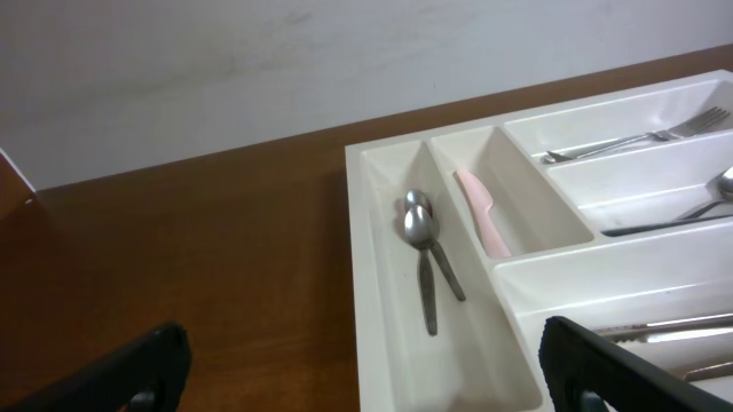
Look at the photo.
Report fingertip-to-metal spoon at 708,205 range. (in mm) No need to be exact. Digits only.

374

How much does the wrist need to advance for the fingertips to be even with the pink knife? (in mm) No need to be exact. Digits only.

280

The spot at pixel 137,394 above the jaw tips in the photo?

no

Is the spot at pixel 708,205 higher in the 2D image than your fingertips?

yes

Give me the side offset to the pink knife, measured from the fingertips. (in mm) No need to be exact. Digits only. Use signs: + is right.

116

